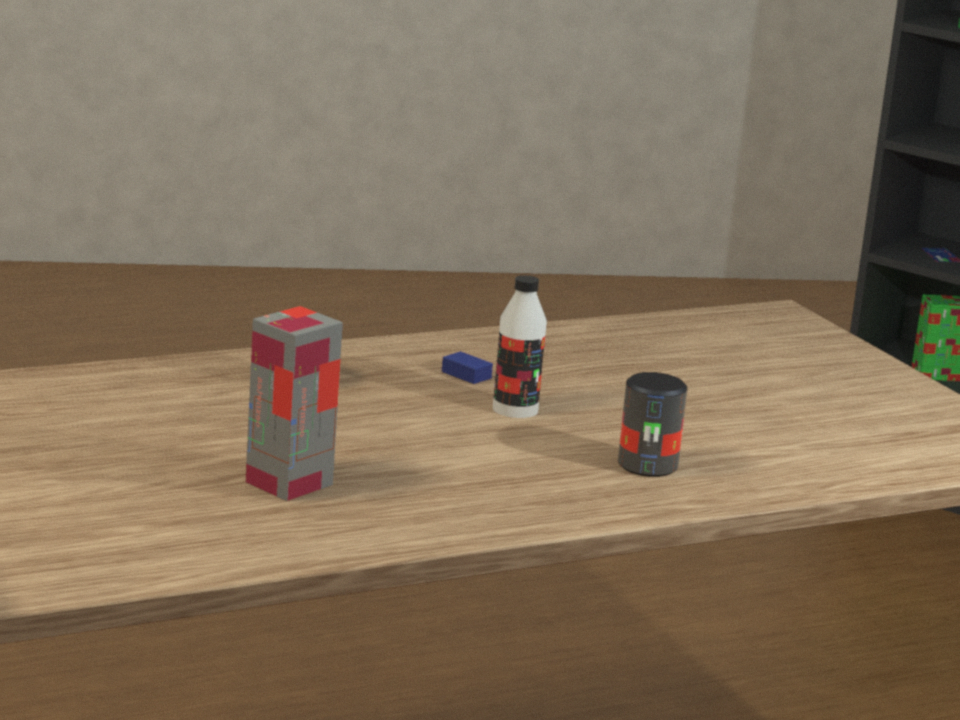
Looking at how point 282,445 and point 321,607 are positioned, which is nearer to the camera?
point 282,445

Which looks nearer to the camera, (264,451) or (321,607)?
(264,451)

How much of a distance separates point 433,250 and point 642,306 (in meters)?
0.565

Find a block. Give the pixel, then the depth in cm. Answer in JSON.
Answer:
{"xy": [467, 367], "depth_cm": 289.9}

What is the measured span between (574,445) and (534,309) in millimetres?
179

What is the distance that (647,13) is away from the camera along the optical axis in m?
5.592

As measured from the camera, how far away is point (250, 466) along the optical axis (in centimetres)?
252.8

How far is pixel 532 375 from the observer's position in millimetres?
2785

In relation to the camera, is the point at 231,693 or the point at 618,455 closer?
the point at 618,455

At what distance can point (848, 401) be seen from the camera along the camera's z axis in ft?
9.684

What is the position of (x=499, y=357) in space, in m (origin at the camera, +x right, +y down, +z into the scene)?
(0.025, -0.003, 2.790)

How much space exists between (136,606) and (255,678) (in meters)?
1.395

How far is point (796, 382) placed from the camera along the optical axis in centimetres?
300.6

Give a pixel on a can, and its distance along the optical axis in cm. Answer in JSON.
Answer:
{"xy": [652, 424], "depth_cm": 262.4}

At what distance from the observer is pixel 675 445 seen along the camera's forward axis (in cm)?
264.6

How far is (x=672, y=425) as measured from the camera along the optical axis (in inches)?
103.59

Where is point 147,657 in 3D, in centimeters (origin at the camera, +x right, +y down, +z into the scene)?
(-54.9, 49.1, 365.2)

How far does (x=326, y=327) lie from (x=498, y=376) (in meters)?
0.388

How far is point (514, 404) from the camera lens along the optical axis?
9.165ft
